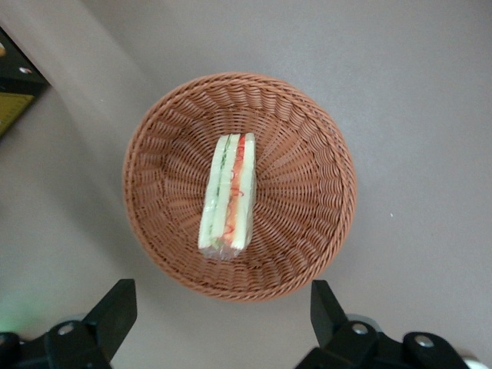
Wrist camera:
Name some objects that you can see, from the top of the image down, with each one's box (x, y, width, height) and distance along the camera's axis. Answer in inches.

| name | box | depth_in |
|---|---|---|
| brown wicker basket | [124, 73, 232, 228] | 15.9 |
| wrapped sandwich | [198, 133, 58, 127] | 12.2 |

